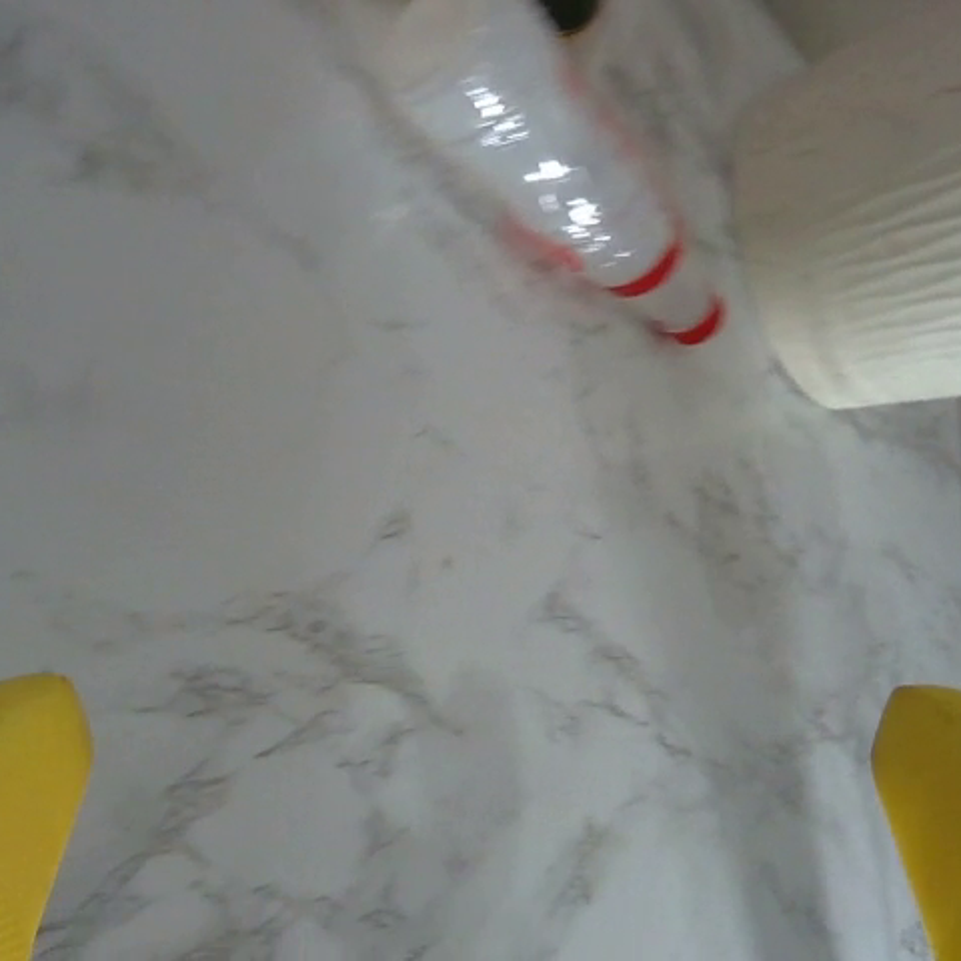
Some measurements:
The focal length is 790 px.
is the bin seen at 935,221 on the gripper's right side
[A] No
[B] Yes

B

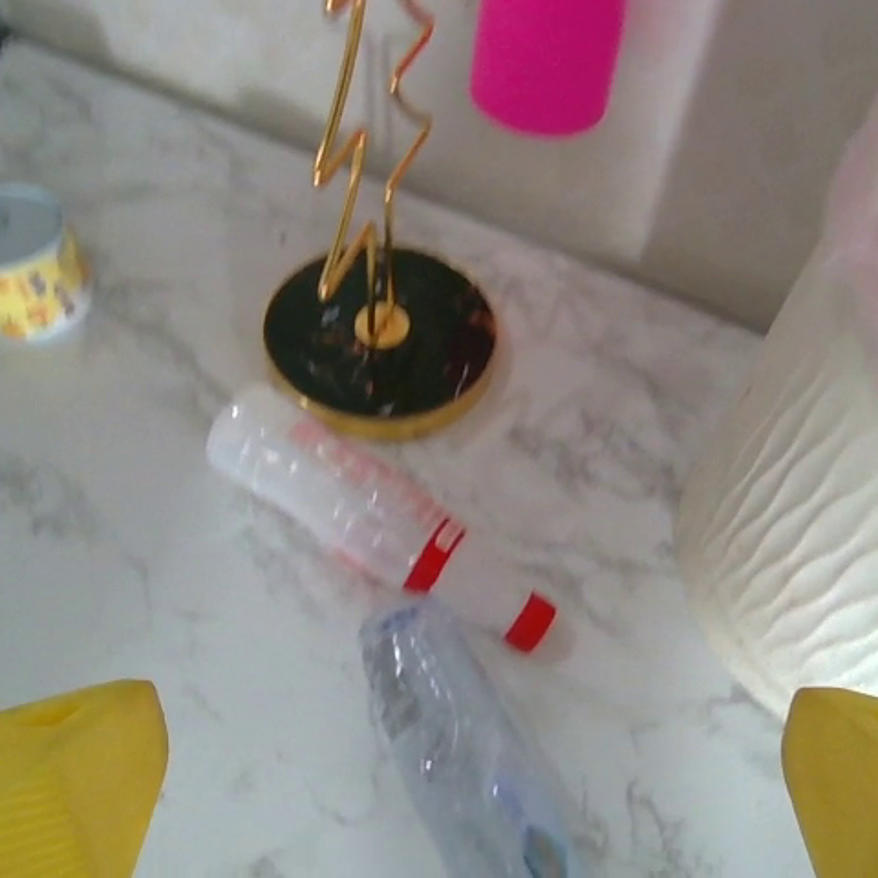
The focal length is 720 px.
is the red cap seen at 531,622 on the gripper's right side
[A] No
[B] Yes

B

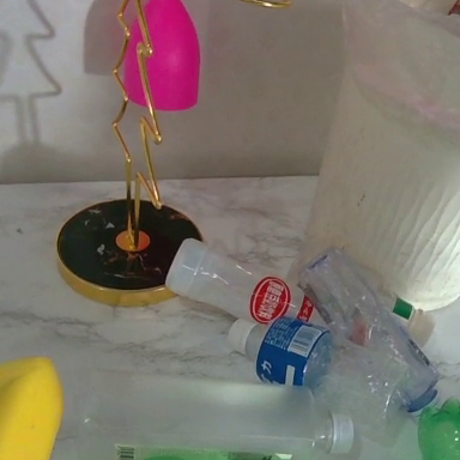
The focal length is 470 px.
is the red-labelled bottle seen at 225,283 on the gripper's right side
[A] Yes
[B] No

B

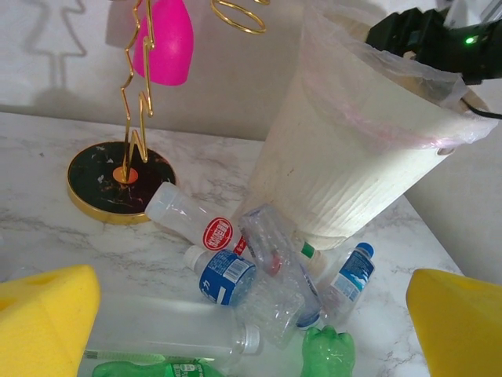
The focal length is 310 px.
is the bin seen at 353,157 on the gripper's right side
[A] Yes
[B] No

A

